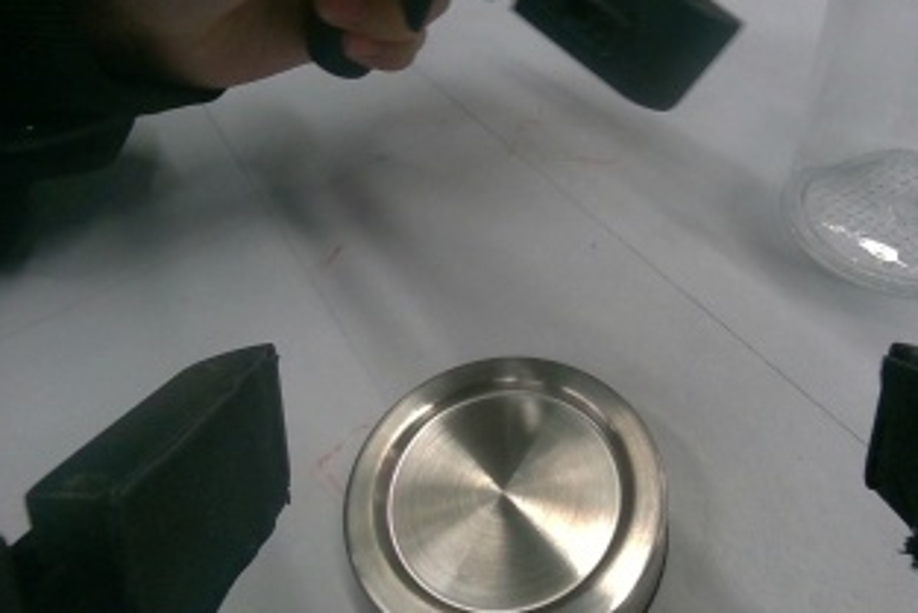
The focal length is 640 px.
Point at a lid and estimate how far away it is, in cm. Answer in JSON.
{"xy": [508, 488], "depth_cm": 14.2}
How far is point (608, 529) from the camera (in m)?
0.13
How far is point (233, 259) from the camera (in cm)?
23.0
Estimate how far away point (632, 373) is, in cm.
17.9
